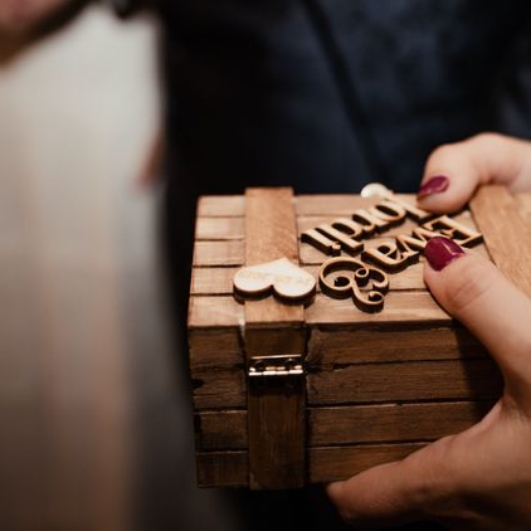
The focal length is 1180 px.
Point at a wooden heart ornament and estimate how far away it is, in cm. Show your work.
Pixel: (274, 279)
Opposite edges: (234, 278), (315, 282)
Size in pixels = sqrt((315 - 234)**2 + (282 - 278)**2) = 81 px
Real size ~ 2.7 cm
Depth = focal length * real size / size in pixels = 1180 * 2.7 / 81 = 39.3 cm
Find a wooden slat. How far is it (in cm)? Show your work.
Pixel: (364, 384)
Opposite edges: (195, 389), (500, 379)
Size in pixels = sqrt((500 - 195)**2 + (389 - 379)**2) = 305 px
Real size ~ 10.5 cm
Depth = focal length * real size / size in pixels = 1180 * 10.5 / 305 = 40.6 cm
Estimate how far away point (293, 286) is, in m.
0.39
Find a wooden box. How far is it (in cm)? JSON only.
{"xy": [344, 349], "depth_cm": 39.2}
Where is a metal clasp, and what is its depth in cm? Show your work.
Pixel: (276, 368)
Opposite edges: (248, 370), (302, 365)
Size in pixels = sqrt((302 - 248)**2 + (370 - 365)**2) = 54 px
Real size ~ 1.8 cm
Depth = focal length * real size / size in pixels = 1180 * 1.8 / 54 = 39.3 cm
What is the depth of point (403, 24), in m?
0.60
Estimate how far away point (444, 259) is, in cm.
40.0
